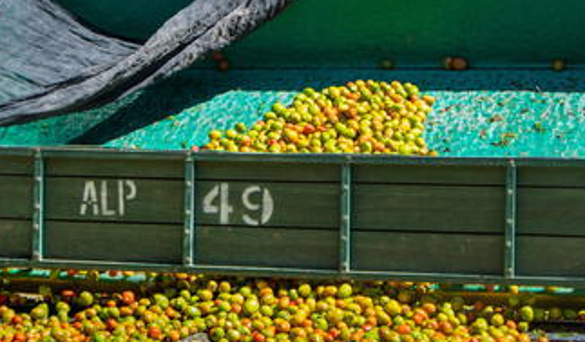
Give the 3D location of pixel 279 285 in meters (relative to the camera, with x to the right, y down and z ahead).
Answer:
(-0.06, 0.58, 7.26)

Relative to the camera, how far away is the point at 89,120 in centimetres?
938

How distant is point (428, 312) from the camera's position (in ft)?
22.9

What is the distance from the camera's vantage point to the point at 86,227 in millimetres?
7325

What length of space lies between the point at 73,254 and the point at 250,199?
981 mm

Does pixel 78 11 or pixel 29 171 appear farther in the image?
pixel 78 11

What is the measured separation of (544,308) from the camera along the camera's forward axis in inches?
280

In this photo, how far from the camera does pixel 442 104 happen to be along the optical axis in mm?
9347

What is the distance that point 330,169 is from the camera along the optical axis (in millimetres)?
7065

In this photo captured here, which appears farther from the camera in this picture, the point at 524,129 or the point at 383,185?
the point at 524,129

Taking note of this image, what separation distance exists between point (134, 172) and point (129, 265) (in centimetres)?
47

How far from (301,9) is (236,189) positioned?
2686mm

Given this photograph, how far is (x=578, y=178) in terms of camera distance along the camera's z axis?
6760 mm

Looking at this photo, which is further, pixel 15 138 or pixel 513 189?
pixel 15 138

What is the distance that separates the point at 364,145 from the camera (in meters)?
8.42

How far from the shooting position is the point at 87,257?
733 cm

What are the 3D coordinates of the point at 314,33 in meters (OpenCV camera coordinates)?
(0.15, -0.93, 9.69)

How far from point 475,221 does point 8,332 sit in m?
2.37

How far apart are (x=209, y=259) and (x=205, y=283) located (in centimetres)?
17

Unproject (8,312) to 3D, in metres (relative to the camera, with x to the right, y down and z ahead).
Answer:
(-1.46, 0.73, 7.28)

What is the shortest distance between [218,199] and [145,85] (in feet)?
5.77
